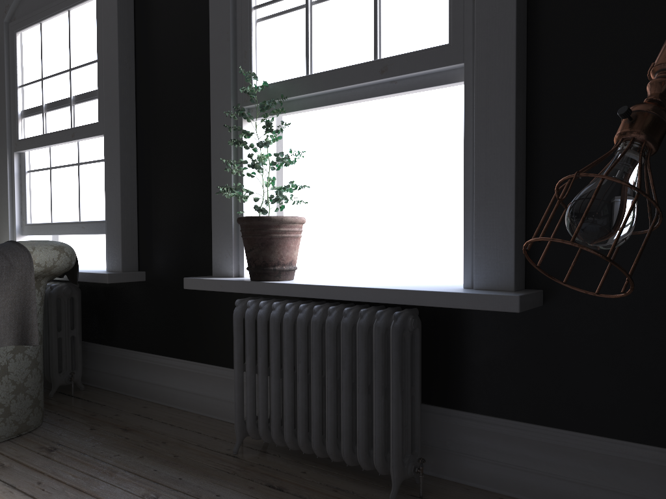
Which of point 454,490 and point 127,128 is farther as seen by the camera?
point 127,128

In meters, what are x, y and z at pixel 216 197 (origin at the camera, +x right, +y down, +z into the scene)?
(-0.69, -0.38, 3.44)

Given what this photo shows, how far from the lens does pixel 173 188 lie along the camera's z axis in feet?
12.8

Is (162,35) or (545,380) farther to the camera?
(162,35)

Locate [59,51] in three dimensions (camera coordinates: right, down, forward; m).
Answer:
(-2.15, -1.65, 4.54)

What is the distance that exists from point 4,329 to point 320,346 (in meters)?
1.69

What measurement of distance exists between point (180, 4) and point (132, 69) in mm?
602

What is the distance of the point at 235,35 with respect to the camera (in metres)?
3.36

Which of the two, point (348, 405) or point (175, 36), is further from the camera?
point (175, 36)

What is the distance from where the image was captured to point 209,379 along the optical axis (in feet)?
12.1

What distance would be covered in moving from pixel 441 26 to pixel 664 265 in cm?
139

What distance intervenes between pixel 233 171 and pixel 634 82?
1.97m

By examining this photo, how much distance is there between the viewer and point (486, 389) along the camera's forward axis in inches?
103

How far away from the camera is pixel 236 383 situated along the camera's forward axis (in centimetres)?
304

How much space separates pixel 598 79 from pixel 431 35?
0.76 m

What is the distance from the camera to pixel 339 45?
9.65 feet

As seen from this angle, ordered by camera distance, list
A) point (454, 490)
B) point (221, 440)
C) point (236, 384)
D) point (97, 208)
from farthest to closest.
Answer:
point (97, 208), point (221, 440), point (236, 384), point (454, 490)

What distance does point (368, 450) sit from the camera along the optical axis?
2643 mm

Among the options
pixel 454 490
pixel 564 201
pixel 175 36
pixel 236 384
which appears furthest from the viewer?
pixel 175 36

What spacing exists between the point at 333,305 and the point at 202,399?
55.6 inches

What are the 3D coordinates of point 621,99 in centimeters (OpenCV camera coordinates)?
(113, -63, 226)

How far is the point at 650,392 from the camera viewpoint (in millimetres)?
2227

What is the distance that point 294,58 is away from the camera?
3.12 m
